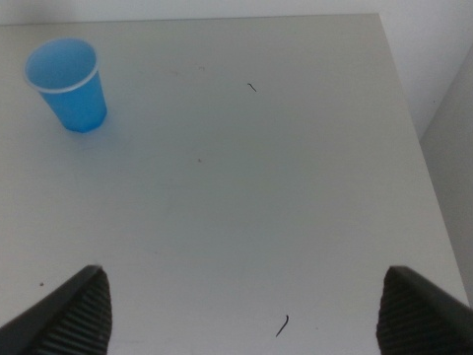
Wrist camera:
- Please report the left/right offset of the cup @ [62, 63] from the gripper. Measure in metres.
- 0.171 m left to line up with the cup @ [62, 63].
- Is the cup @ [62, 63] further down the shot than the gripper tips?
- No.
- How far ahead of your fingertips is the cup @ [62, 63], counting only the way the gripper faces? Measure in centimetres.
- That'd be 36.3 cm.
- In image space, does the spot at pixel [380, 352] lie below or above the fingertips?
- In the picture, the spot at pixel [380, 352] is below the fingertips.
